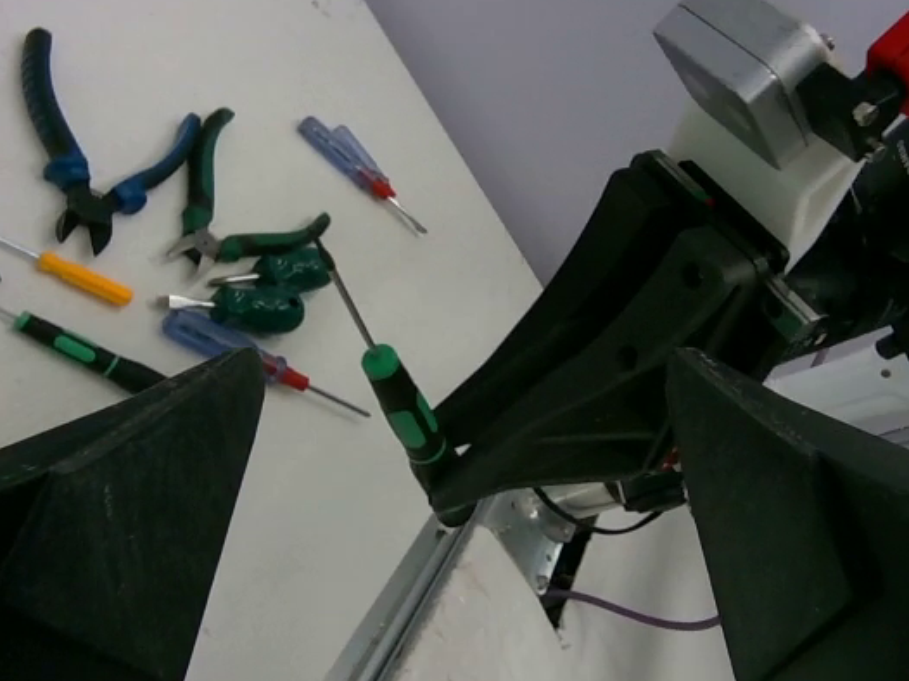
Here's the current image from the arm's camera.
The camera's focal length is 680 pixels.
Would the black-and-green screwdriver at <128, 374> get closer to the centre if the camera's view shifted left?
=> Yes.
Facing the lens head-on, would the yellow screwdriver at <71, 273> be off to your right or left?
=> Right.
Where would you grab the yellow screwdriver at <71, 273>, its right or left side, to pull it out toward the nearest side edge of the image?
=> Left.
